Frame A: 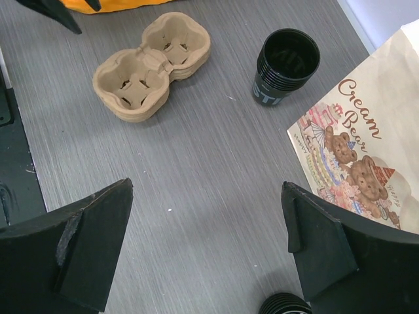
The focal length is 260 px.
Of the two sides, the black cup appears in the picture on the right.
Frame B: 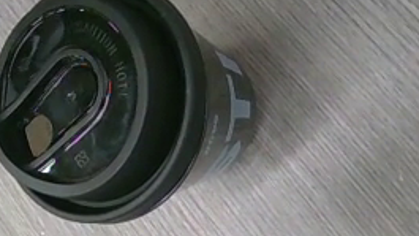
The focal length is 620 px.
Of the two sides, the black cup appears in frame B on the left.
